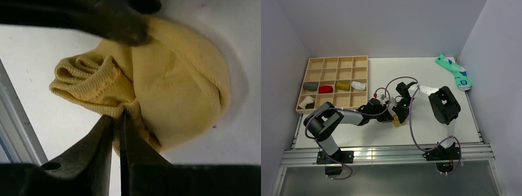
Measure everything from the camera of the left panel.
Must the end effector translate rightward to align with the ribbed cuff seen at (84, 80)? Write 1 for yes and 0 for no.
0
